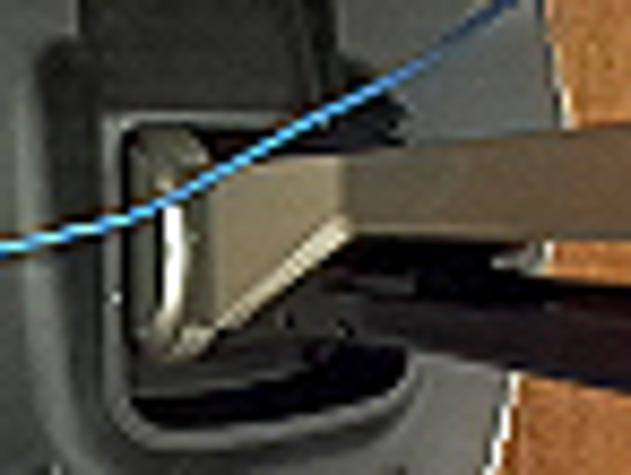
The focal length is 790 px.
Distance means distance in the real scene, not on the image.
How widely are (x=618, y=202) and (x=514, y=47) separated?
460 mm

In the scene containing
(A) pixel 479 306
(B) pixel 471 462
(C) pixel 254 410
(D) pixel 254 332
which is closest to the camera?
(A) pixel 479 306

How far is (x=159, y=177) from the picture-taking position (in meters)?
0.370

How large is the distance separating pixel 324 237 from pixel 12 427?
20.2cm

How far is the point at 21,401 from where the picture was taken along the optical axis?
0.395 meters

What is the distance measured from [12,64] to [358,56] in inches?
9.81

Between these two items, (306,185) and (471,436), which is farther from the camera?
(471,436)

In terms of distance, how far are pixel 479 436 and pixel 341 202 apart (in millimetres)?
330

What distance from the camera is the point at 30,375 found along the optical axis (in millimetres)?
397

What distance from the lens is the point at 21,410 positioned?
39.5 cm

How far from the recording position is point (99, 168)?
16.41 inches

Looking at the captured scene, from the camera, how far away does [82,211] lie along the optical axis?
16.19 inches

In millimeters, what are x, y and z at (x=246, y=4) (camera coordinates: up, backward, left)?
(166, -547, 49)

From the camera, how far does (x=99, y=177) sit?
1.366 feet

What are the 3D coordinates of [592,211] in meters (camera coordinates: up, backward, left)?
(0.008, -0.228, -0.072)

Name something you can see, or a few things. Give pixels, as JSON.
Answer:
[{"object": "blue cable", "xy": [99, 228]}]

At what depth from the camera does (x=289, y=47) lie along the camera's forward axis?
1.834ft

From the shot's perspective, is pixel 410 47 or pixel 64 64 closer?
pixel 64 64
